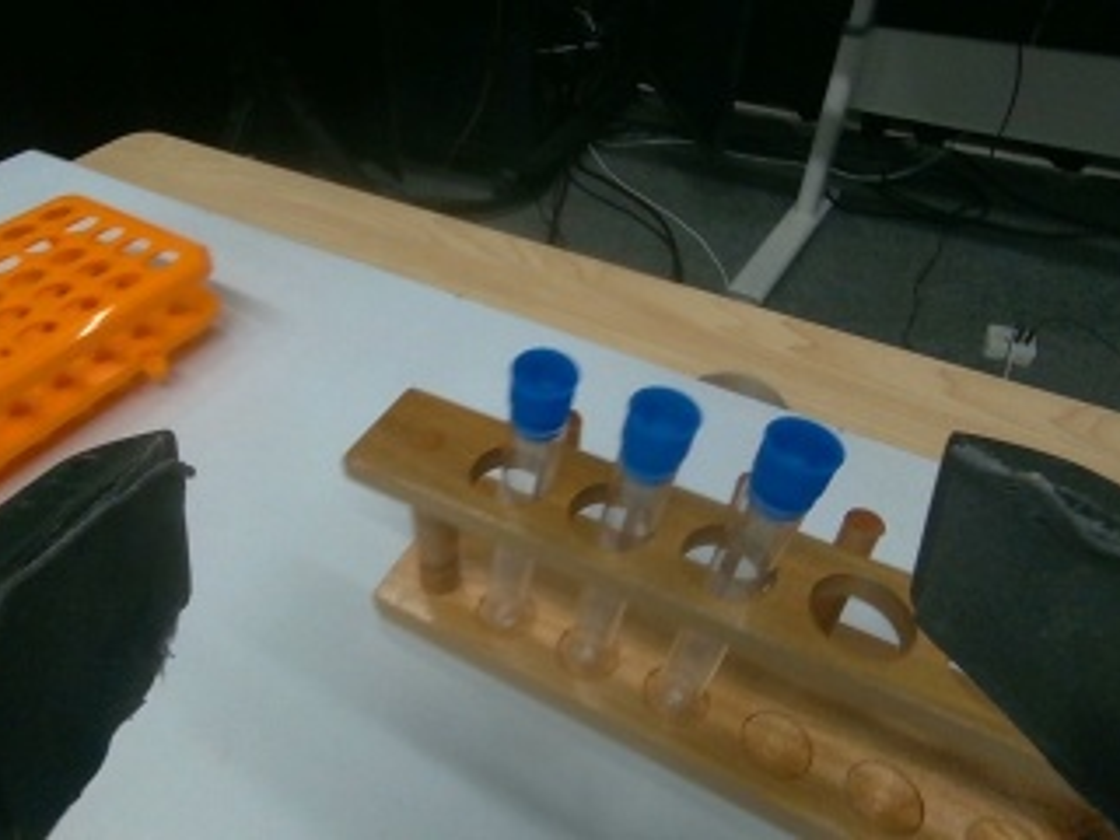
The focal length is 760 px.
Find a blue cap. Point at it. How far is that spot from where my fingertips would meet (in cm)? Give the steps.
Where the fingertips would meet: at (531, 463), depth ≈ 11.2 cm
Blue cap: at (540, 390), depth ≈ 17.5 cm
Forward = object depth - fingertip depth = 17.5 - 11.2 = 6.3 cm
Right of the fingertips ≈ 0.7 cm
Down from the fingertips ≈ -1.3 cm
Distance = sqrt(forward^2 + right^2 + down^2) = sqrt(6.3^2 + 0.7^2 + (-1.3)^2) = 6.5 cm
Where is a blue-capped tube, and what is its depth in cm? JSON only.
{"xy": [659, 428], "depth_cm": 16.3}
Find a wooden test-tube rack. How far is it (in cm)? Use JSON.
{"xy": [845, 736], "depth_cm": 22.2}
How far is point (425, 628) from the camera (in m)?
0.261
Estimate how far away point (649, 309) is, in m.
0.434
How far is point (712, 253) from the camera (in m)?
1.585
